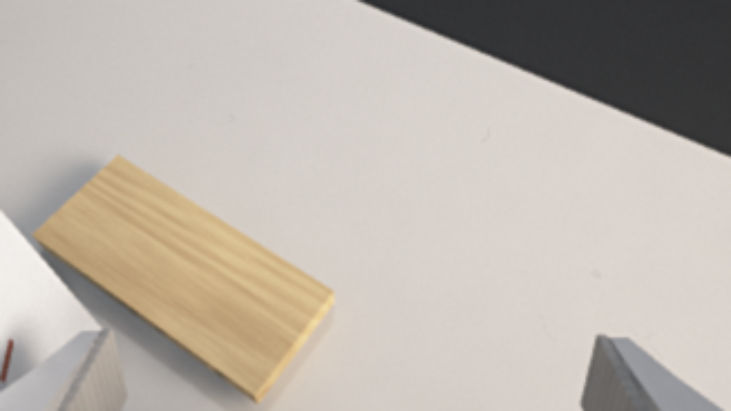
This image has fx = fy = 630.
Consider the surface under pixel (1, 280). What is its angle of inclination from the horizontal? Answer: 90°
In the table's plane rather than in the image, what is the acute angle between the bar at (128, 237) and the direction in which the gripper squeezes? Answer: 33°
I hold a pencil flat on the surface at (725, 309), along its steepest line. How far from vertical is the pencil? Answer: 90°
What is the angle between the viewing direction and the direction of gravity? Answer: 32°
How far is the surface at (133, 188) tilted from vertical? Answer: 90°
